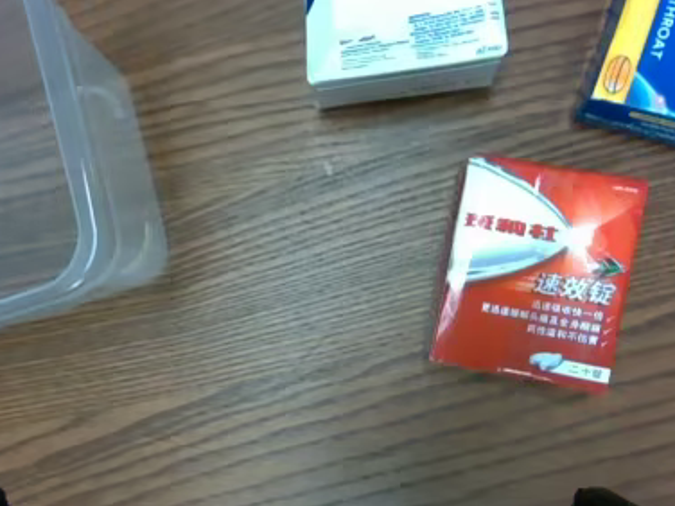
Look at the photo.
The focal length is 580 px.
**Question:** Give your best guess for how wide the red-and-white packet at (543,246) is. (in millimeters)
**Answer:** 69 millimeters

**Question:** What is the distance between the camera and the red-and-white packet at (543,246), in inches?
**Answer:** 9.2 inches

